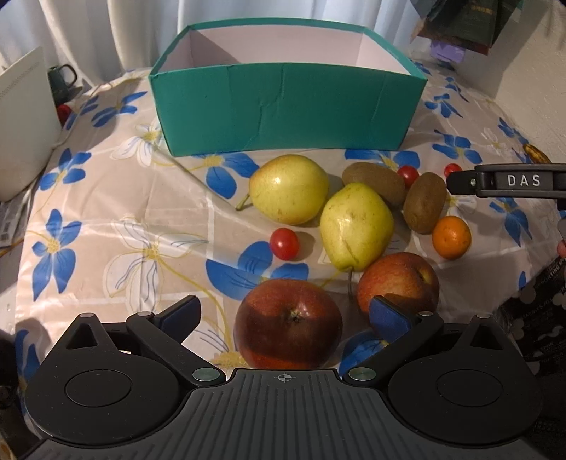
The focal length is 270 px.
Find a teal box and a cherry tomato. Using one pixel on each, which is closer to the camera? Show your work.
Teal box: pixel (287, 110), depth ≈ 25.1 cm
Cherry tomato: pixel (284, 243), depth ≈ 21.2 cm
Comparison: 21.2 < 25.1
Answer: cherry tomato
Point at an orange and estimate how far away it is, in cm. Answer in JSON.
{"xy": [452, 236], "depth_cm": 21.2}
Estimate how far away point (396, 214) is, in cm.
25.5
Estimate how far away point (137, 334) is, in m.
0.077
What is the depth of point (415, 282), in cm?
16.0
